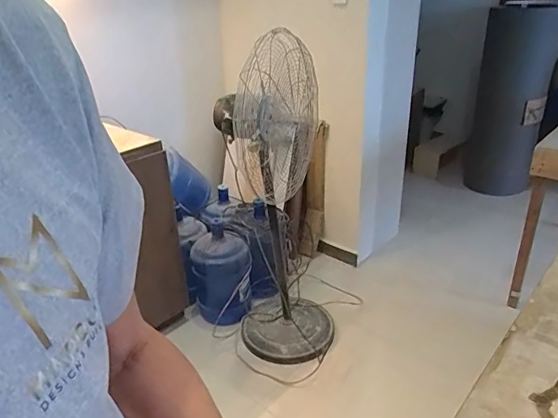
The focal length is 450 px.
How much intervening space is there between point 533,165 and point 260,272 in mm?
1362

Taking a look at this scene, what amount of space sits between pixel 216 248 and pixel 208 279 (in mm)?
146

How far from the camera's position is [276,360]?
1930 millimetres

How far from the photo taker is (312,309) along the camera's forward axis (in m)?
2.205

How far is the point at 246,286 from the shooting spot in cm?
214.9

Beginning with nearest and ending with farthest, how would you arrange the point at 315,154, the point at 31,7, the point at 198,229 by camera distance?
the point at 31,7 < the point at 198,229 < the point at 315,154

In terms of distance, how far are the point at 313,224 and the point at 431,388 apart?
42.91 inches

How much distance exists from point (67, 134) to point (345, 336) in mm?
2063

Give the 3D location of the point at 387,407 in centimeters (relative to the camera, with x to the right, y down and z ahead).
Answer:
(43.5, 80.1, 182.3)

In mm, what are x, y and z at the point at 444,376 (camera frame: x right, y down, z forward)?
(740, 751, 2033)

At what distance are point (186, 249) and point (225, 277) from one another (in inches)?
10.32

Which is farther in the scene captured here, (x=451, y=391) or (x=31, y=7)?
(x=451, y=391)

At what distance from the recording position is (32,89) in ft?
0.763

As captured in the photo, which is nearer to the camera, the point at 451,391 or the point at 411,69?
the point at 451,391

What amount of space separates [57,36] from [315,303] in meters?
2.140

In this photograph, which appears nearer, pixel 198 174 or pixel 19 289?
pixel 19 289

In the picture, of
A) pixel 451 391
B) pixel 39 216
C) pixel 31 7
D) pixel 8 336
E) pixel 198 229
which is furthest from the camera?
pixel 198 229

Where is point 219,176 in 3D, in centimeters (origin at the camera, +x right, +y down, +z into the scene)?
(-34.0, -18.7, 258.5)

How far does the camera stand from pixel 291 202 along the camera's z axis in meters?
2.699

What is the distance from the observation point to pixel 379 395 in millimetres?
1891

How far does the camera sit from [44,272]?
216 millimetres

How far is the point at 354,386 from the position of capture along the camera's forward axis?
1911 millimetres

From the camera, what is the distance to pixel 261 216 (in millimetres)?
2204
